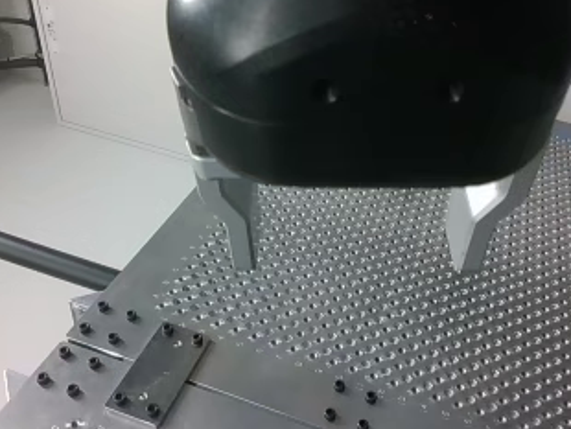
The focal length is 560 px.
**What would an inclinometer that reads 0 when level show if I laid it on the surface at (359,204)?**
0°

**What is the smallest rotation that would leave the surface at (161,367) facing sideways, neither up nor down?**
89°

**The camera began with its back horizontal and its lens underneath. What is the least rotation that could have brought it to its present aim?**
51°

